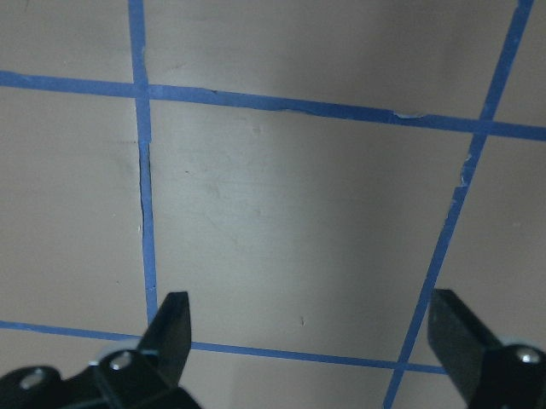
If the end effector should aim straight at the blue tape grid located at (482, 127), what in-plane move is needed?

12.7 centimetres right and 6.5 centimetres up should do it.

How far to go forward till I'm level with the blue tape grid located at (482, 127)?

13.9 centimetres in the pointing direction.

